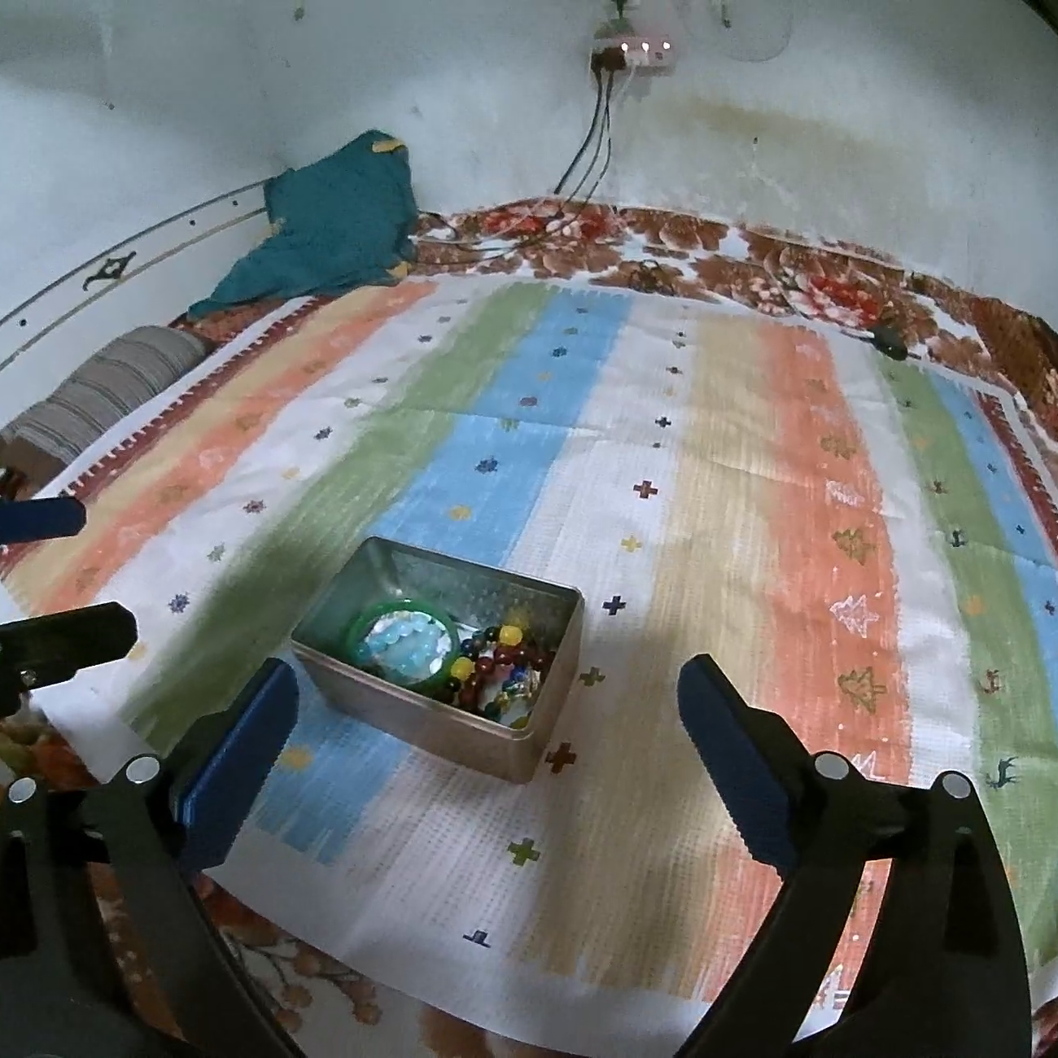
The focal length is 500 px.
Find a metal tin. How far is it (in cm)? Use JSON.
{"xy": [477, 592], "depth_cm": 30.7}
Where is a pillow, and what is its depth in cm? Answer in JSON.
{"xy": [137, 365], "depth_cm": 63.6}
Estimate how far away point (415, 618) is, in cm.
33.4
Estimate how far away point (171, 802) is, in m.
0.061
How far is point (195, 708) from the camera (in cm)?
28.2
